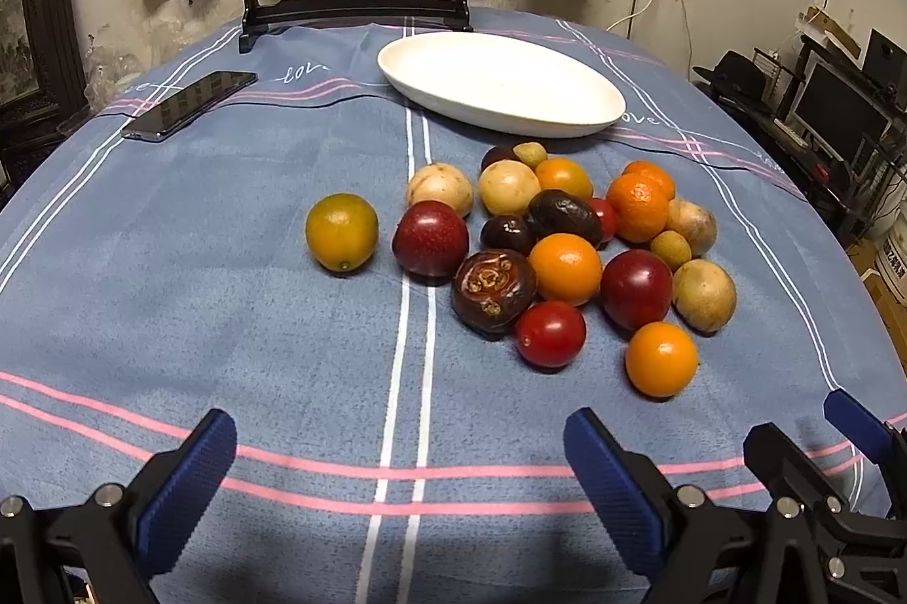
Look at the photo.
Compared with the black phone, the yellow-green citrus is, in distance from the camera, closer.
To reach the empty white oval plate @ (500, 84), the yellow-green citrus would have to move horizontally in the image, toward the right.
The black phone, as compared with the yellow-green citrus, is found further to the left in the image.
